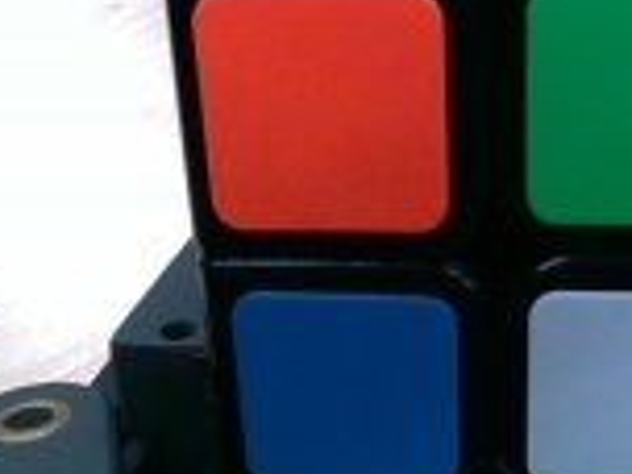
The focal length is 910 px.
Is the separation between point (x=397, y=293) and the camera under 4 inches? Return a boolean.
true
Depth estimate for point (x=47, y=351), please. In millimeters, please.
219 millimeters
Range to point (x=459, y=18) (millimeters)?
60 millimeters
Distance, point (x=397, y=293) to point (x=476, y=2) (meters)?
0.022 meters
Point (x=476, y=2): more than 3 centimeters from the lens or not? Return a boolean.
true
